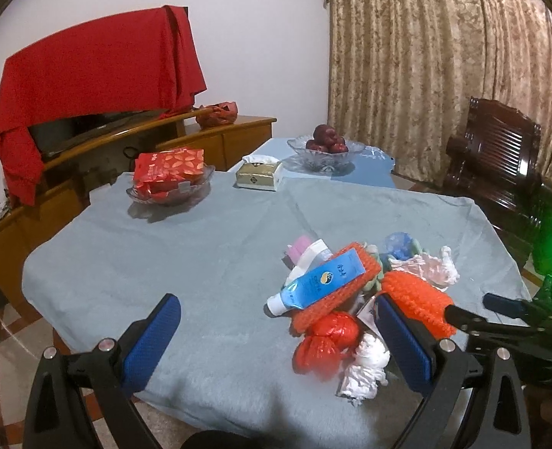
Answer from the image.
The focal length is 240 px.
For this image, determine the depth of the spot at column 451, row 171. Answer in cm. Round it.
114 cm.
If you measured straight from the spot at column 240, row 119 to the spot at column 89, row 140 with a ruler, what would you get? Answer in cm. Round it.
96 cm.
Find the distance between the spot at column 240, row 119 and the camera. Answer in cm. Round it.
144 cm.
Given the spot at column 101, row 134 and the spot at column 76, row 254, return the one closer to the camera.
The spot at column 76, row 254.
